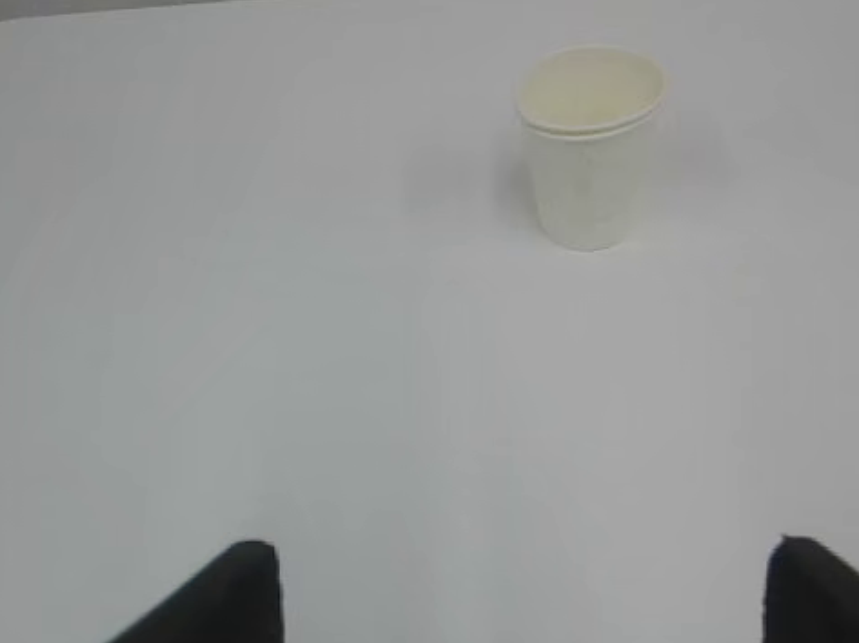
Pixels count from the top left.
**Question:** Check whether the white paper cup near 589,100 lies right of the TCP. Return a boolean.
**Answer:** True

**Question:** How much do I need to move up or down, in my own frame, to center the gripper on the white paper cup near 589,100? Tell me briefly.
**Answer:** Approximately 0.036 metres up.

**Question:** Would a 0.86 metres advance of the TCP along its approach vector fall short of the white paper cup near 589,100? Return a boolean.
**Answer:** False

